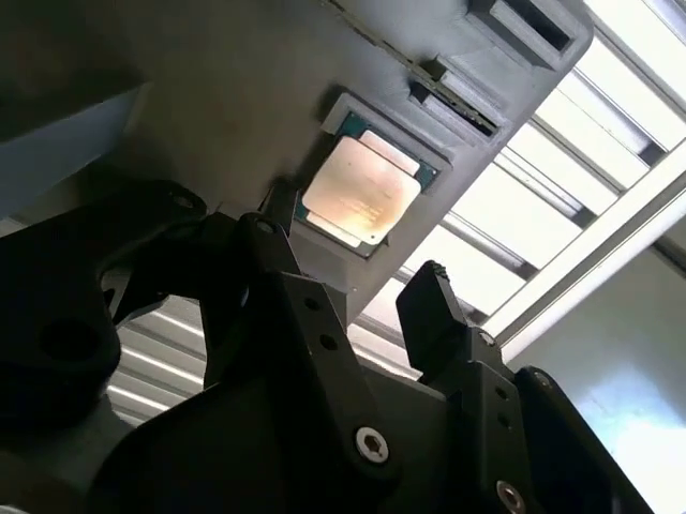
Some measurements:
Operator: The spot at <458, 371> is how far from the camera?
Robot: It's 0.104 m away.
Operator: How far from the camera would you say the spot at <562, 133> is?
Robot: I'd estimate 0.194 m.
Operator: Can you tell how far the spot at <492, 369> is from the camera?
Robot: Roughly 0.100 m from the viewpoint.
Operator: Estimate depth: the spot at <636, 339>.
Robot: It's 1.355 m away.
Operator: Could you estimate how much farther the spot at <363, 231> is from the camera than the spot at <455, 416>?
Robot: Just about 0.107 m.
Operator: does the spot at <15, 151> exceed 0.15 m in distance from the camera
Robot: No.
